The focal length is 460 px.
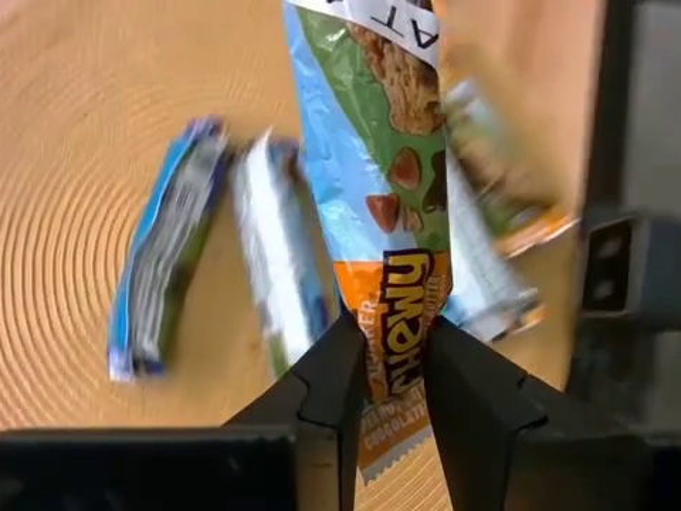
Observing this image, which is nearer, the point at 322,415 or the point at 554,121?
the point at 322,415

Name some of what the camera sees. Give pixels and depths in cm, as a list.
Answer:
- chewy granola bar (378, 156): 8.8 cm

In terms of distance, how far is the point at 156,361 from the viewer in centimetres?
21.9

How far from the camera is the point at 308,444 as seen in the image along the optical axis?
0.133 ft

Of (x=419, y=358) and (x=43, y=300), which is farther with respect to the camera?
(x=43, y=300)

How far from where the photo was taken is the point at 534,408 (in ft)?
0.202

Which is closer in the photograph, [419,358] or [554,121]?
[419,358]

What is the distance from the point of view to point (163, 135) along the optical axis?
25.7 centimetres

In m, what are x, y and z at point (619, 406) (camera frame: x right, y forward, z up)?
(0.137, 0.217, -0.074)

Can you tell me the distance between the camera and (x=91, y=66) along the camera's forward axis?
266 mm

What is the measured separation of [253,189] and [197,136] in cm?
3.8

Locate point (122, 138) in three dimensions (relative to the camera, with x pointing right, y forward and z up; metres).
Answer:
(-0.120, 0.258, 0.064)

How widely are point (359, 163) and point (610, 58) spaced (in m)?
0.241

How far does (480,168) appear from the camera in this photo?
217 millimetres

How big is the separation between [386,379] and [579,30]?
0.846 feet

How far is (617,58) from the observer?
25.3 cm

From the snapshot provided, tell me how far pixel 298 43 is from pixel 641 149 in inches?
9.12

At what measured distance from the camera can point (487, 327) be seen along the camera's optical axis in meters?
0.207
